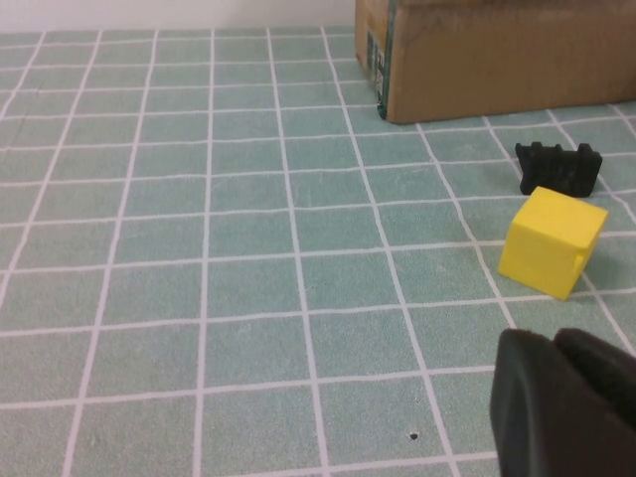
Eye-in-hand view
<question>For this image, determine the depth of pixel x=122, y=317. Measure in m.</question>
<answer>around 0.300 meters</answer>
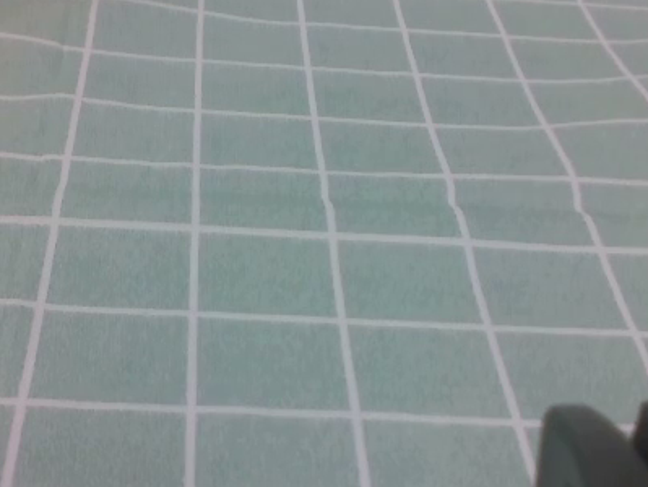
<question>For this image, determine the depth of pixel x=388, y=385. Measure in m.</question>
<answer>around 0.311 meters</answer>
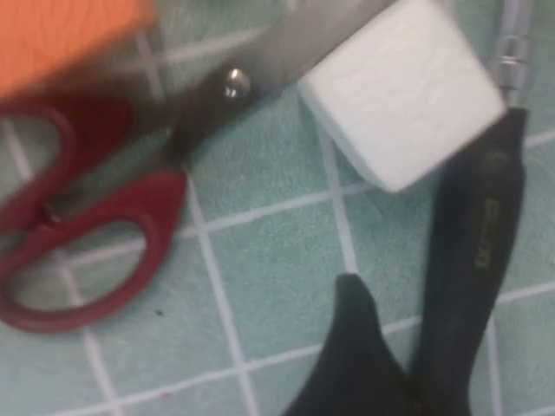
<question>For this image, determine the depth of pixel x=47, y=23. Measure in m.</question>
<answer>around 0.104 meters</answer>
